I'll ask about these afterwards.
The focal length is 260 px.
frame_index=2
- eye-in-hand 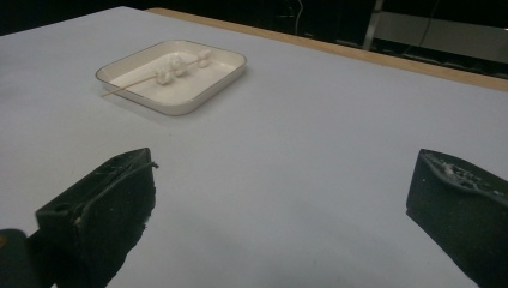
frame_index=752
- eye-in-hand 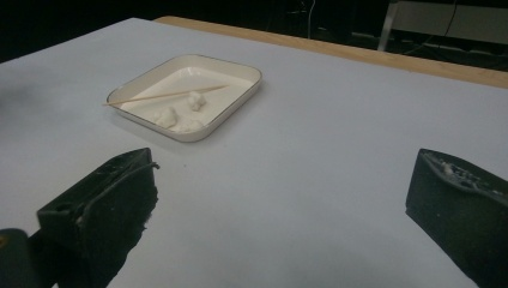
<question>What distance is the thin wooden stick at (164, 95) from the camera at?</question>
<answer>Approx. 0.331 m.</answer>
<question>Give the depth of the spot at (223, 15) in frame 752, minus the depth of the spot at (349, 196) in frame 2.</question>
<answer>1.324 m.</answer>
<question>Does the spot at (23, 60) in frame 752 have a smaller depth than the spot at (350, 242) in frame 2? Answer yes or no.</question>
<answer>No.</answer>
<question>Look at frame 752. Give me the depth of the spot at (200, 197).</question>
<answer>Approx. 0.215 m.</answer>
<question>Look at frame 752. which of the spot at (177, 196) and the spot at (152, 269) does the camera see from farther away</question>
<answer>The spot at (177, 196).</answer>
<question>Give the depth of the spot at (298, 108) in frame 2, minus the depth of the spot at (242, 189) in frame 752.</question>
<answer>0.076 m.</answer>
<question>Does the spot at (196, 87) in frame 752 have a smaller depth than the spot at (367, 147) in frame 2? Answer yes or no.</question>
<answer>No.</answer>
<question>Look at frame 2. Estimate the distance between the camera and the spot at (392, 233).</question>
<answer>Approx. 0.180 m.</answer>
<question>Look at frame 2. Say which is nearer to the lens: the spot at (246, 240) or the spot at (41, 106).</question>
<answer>The spot at (246, 240).</answer>
